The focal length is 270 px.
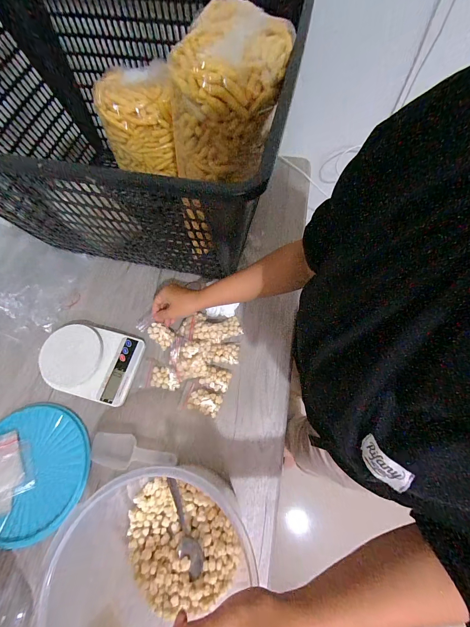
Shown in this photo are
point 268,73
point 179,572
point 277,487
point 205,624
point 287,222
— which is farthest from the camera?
point 287,222

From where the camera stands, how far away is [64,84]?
59.2 cm

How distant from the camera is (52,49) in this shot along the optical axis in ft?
1.777

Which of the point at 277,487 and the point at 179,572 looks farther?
the point at 277,487

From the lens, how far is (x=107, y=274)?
23.88 inches

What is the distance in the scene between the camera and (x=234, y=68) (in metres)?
0.307

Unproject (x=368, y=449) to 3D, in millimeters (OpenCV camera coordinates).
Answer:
(94, 96, 190)

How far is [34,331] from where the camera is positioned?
54.1cm

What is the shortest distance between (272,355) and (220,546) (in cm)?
30.2

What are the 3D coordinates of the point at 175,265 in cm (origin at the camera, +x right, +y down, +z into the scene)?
(-12.8, -10.3, 58.1)

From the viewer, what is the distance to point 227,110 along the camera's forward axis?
32.4 centimetres

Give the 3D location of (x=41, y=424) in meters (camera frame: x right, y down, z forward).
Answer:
(-0.351, 0.200, 0.486)

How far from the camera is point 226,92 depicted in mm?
310

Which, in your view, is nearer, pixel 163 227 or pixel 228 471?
pixel 228 471

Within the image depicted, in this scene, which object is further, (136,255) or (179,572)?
(136,255)

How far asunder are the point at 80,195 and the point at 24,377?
0.370 meters

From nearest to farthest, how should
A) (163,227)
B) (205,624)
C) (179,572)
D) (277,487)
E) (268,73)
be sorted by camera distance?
1. (205,624)
2. (268,73)
3. (179,572)
4. (277,487)
5. (163,227)

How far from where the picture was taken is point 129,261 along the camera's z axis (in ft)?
1.976

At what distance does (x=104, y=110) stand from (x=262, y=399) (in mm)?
604

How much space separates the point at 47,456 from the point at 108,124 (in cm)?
61.1

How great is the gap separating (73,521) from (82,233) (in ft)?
1.633

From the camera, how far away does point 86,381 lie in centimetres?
49.3

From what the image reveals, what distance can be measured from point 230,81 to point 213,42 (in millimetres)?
51
